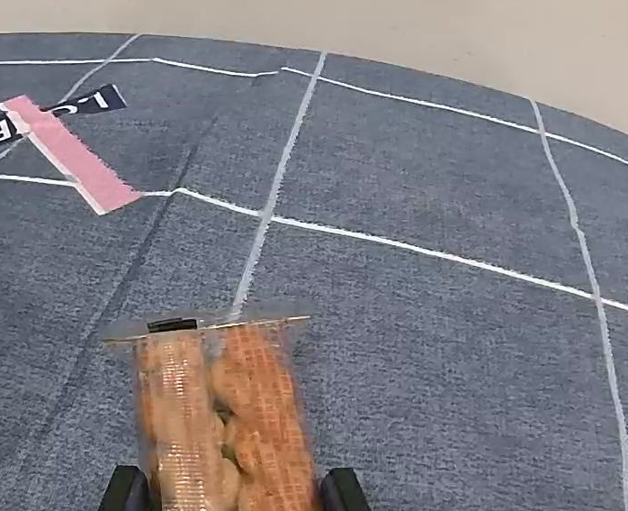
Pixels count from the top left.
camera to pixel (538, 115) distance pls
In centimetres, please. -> In this image, the depth of pixel (538, 115) is roughly 29.6 centimetres.
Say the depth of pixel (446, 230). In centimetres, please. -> The distance between the lens and pixel (446, 230) is 20.3 centimetres.
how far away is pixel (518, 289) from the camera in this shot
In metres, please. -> In camera coordinates, pixel (518, 289) has a depth of 0.185 metres.
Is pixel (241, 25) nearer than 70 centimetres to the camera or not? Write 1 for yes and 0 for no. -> 1
